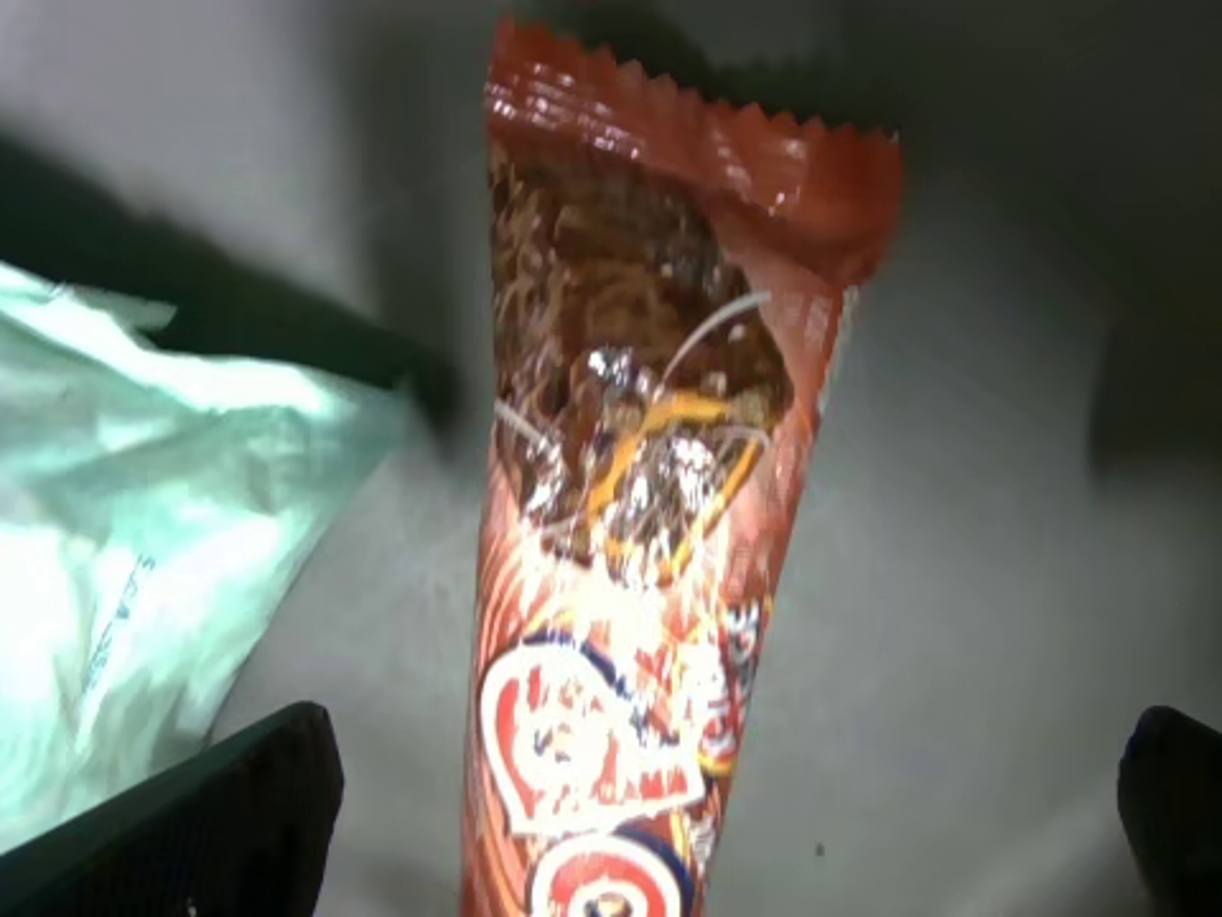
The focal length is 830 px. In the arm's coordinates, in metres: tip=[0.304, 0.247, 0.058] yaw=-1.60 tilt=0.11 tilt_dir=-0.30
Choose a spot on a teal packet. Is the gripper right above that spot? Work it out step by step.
Teal packet: at (133, 475)
Going straight down, the gripper lands at: (711, 592)
Gap right in the picture: about -0.070 m
Gap up in the picture: about 0.027 m
Picture right, in the arm's axes = (cos(yaw), sin(yaw)) = (cos(-1.60), sin(-1.60)) = (-0.029, -1.000)
Picture up, in the arm's axes = (-sin(yaw), cos(yaw)) = (1.000, -0.029)
Move = gap right * picture right + gap up * picture up = -0.070 * (-0.029, -1.000) + 0.027 * (1.000, -0.029) = (0.029, 0.069) m
New position = tip + move = (0.304, 0.247) + (0.029, 0.069) = (0.333, 0.316) m
Length of the move = sqrt(0.029^2 + 0.069^2) = 0.075 m
Lined up (within 0.02 m)? 0.075 >= 0.02, so no
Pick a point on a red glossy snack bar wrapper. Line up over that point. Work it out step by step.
Red glossy snack bar wrapper: at (698, 215)
Going straight down, the gripper lands at: (711, 592)
Gap right in the picture: about -0.002 m
Gap up in the picture: about 0.058 m
Picture right, in the arm's axes = (cos(yaw), sin(yaw)) = (cos(-1.60), sin(-1.60)) = (-0.029, -1.000)
Picture up, in the arm's axes = (-sin(yaw), cos(yaw)) = (1.000, -0.029)
Move = gap right * picture right + gap up * picture up = -0.002 * (-0.029, -1.000) + 0.058 * (1.000, -0.029) = (0.058, 0.000) m
New position = tip + move = (0.304, 0.247) + (0.058, 0.000) = (0.362, 0.247) m
Length of the move = sqrt(0.058^2 + 0.000^2) = 0.058 m
Lined up before moving (within 0.02 m)? 0.058 >= 0.02, so no
